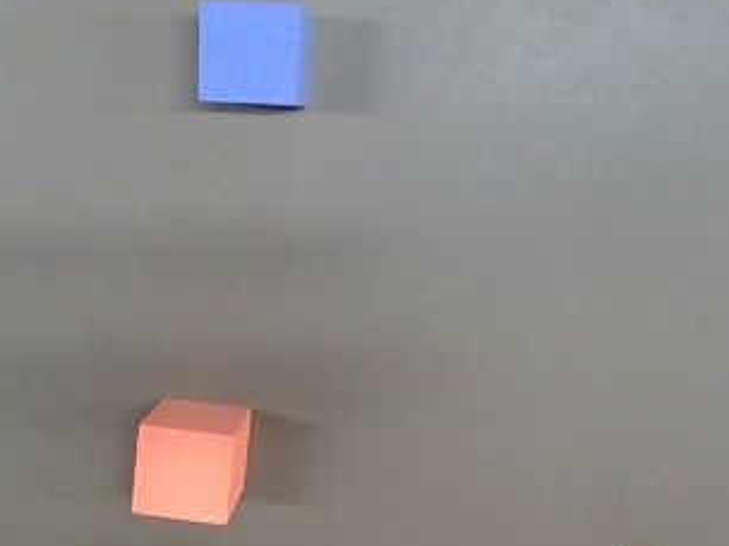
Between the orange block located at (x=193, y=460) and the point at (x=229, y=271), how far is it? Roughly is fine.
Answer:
Looks like 5 in.
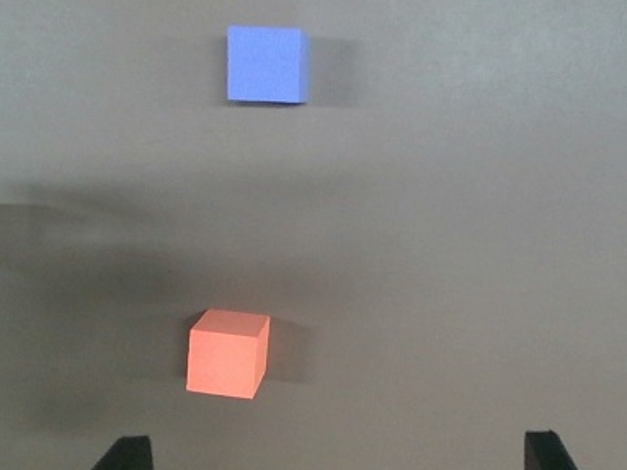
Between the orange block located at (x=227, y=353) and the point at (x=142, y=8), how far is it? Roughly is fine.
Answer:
Looks like 13 in.
